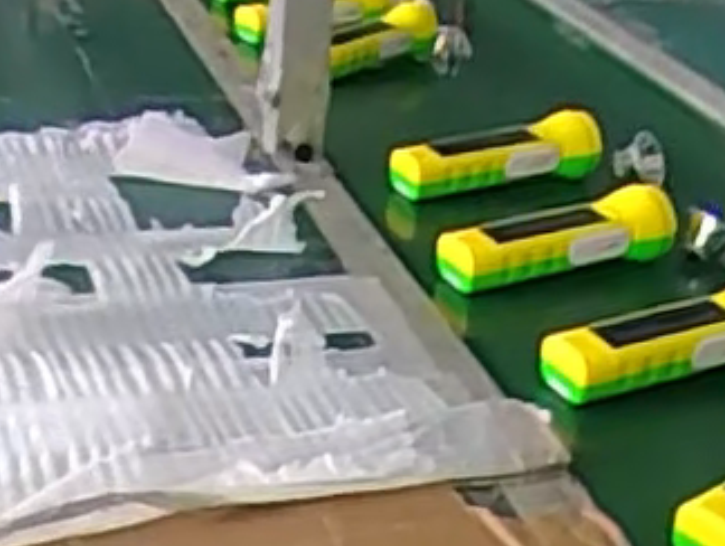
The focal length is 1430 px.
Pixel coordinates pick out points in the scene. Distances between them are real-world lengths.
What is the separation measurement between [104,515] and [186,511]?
0.037 m

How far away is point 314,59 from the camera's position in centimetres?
91.9

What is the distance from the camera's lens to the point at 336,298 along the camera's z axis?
2.681 ft

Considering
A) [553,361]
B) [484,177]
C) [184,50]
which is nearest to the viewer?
[553,361]

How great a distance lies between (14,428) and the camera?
69.1 cm

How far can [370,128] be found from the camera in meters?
1.137

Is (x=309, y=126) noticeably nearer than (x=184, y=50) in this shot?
Yes

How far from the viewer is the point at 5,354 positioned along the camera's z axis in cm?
74.3

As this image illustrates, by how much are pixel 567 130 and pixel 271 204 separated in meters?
0.215

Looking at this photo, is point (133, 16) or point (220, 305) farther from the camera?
point (133, 16)

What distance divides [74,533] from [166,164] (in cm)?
36.3

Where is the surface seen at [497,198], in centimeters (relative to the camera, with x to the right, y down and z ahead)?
(9.1, -5.0, 95.9)

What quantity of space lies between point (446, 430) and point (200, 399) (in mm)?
125

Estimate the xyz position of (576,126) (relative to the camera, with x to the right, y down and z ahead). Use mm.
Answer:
(140, -96, 939)

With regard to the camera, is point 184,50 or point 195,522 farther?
point 184,50

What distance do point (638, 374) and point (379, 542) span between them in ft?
0.612

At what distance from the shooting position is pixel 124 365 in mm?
746

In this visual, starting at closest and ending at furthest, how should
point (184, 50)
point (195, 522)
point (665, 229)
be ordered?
point (195, 522) < point (665, 229) < point (184, 50)

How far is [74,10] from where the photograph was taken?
1138 mm

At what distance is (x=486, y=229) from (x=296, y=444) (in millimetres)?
228

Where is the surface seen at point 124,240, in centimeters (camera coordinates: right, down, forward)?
(-14.2, -1.9, 85.5)

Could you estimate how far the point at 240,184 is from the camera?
0.919m

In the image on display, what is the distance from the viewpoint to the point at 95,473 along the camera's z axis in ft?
2.125
